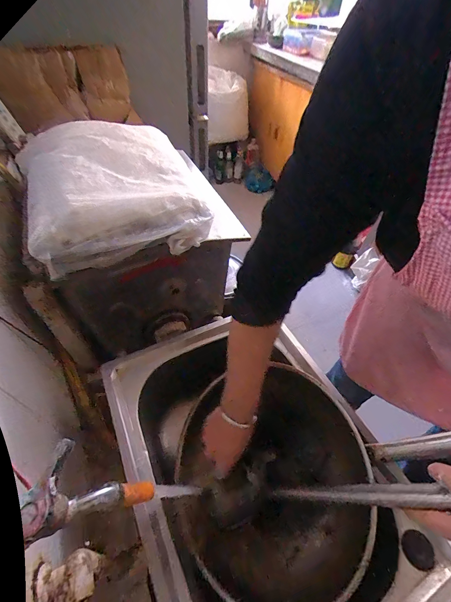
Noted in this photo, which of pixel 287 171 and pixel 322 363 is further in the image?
pixel 322 363

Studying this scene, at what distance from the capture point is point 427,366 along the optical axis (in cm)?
53.5

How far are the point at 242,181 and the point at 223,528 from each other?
238.7cm

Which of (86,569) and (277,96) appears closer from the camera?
(86,569)

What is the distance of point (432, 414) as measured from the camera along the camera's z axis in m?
0.555

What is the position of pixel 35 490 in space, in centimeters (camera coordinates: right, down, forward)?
(-14.5, 14.5, 21.4)

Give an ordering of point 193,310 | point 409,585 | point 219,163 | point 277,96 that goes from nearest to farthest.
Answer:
point 409,585, point 193,310, point 277,96, point 219,163

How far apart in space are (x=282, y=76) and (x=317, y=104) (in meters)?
1.946

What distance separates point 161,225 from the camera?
431 millimetres

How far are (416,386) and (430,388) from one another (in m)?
0.024

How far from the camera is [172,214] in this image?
1.427 ft

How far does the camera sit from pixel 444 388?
528mm

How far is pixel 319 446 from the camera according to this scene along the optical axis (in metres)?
0.479

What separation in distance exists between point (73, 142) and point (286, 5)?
2416 mm

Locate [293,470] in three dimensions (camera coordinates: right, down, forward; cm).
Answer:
(11.3, 28.5, 46.9)

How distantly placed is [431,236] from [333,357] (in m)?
1.136

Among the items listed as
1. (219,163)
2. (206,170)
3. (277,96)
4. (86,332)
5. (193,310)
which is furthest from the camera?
(219,163)

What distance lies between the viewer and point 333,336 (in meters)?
1.257

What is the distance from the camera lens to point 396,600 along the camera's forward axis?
0.324m

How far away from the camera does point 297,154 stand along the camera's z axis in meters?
0.278

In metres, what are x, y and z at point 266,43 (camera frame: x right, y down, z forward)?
(0.302, -1.908, 2.069)

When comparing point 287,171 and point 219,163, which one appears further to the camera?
point 219,163

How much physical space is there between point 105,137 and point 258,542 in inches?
28.48
